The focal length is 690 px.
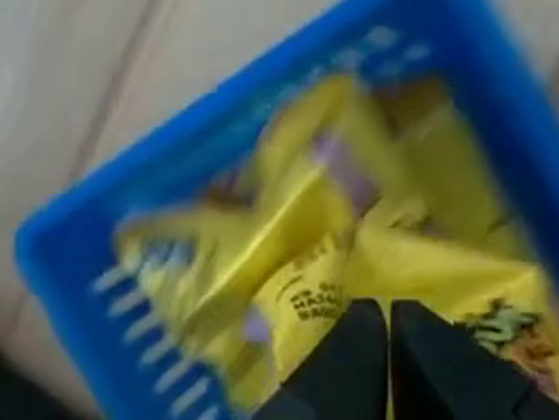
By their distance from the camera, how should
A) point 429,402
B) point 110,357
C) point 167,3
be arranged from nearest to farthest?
point 429,402, point 110,357, point 167,3

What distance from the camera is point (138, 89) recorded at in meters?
0.20

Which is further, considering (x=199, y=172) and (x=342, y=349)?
(x=199, y=172)

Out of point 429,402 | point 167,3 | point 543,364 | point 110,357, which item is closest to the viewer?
point 429,402

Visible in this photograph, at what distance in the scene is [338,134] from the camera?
0.13 m

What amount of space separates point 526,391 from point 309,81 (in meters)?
0.08

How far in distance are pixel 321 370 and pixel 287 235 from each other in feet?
0.20

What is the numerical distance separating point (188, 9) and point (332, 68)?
0.219 ft

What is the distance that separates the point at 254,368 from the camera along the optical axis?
0.509 ft

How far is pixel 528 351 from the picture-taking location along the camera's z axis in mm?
118

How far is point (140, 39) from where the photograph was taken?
0.639ft

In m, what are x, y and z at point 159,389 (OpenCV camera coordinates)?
(-0.029, 0.043, 0.167)

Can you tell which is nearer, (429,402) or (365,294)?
(429,402)

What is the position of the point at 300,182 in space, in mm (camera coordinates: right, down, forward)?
(4, -5, 134)

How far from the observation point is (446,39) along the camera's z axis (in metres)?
0.14

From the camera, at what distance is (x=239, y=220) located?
147mm

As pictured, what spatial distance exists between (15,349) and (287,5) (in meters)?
0.16

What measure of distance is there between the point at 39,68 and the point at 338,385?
6.65 inches

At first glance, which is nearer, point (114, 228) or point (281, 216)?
point (281, 216)

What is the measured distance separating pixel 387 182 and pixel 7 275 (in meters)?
0.16

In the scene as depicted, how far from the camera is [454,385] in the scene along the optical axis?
0.245 ft

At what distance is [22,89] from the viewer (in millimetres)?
215

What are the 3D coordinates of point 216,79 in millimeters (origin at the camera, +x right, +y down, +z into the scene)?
(-17, -36, 189)
